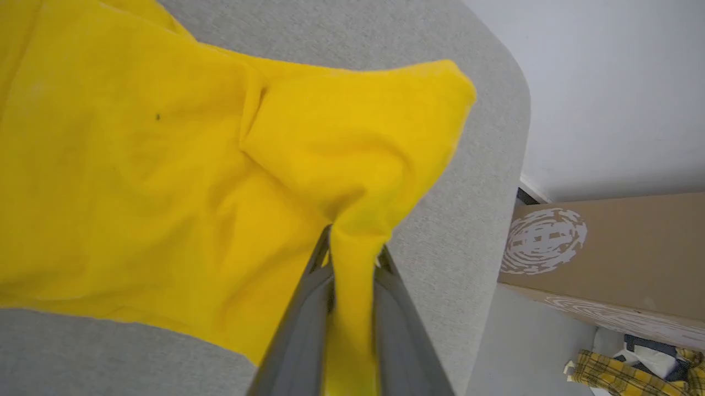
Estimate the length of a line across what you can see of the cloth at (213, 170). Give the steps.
True size: about 14.5 cm
Edges: (181, 331), (237, 53)
Size in the image = sqrt((237 - 181)^2 + (331 - 53)^2) = 284 px
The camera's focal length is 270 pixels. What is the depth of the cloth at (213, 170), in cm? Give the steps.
Distance from the camera = focal length * true size / size in the image = 270 * 14.5 / 284 = 13.8 cm
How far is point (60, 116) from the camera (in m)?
0.11
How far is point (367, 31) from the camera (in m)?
0.21
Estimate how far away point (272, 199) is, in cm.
14.3
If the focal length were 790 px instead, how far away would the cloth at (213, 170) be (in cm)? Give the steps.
Distance from the camera = focal length * true size / size in the image = 790 * 14.5 / 284 = 40.3 cm
